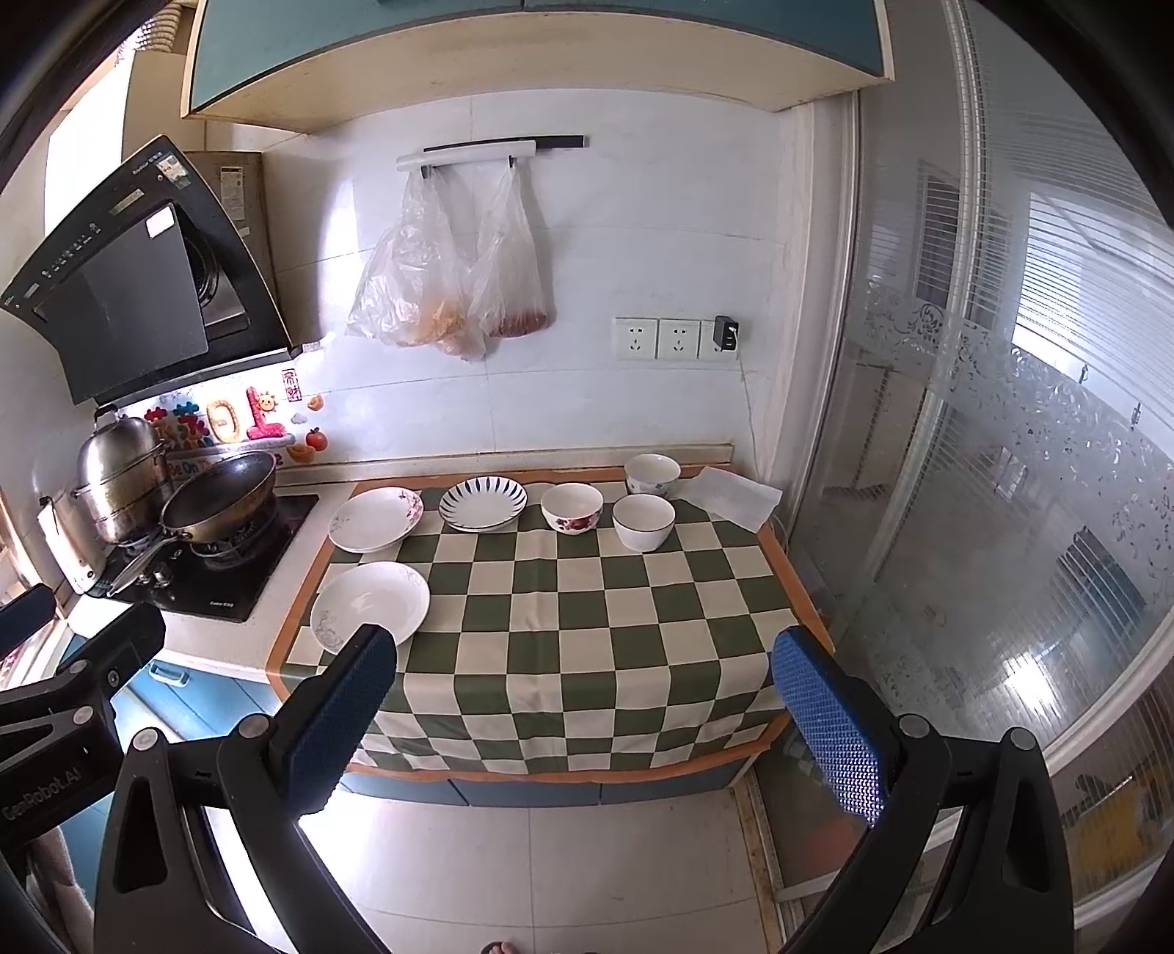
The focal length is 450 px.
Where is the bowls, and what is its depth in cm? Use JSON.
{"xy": [644, 522], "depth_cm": 82.5}
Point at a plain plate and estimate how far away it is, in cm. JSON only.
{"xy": [369, 606], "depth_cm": 67.6}
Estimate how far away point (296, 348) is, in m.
0.74
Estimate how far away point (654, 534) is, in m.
0.76
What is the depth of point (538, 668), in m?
0.59
